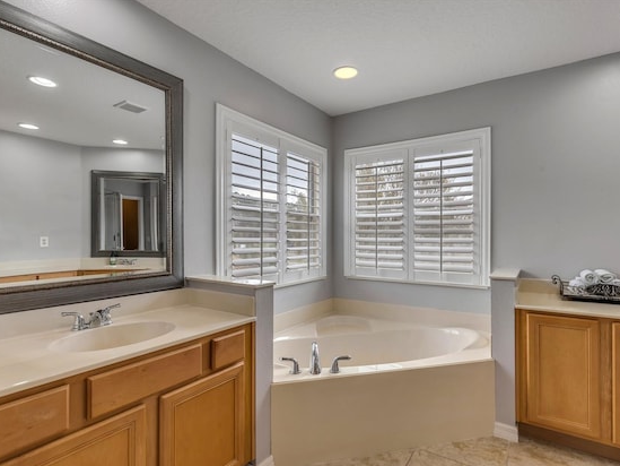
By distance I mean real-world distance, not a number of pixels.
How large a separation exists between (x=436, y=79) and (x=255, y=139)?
1.51 meters

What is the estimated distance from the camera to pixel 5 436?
3.38 ft

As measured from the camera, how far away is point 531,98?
2.54m

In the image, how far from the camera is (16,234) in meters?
1.54

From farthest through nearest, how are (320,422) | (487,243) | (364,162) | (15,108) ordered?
(364,162) → (487,243) → (320,422) → (15,108)

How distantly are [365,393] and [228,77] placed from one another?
2261 mm

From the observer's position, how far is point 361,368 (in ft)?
6.75

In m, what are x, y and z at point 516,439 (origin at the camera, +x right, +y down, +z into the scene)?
(1.31, 1.31, 2.07)

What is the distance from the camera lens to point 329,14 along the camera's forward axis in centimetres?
195

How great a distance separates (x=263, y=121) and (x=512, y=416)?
2702mm

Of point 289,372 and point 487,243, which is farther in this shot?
point 487,243

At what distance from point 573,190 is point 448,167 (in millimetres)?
904

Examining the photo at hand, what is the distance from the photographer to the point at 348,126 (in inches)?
135

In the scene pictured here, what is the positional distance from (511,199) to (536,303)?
0.87 meters

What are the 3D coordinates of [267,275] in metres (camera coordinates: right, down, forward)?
(-0.34, 0.34, 2.74)

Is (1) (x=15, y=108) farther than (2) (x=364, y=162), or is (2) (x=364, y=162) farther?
(2) (x=364, y=162)

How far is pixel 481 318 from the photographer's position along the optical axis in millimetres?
2709

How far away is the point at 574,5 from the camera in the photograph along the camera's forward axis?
180 centimetres

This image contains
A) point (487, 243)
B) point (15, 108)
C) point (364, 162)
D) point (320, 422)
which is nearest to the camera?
point (15, 108)

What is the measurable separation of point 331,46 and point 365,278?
2014 millimetres

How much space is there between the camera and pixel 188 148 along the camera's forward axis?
7.12 feet

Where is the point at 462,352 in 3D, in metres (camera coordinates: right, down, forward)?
(1.05, 0.82, 2.27)

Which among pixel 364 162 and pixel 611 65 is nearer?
pixel 611 65
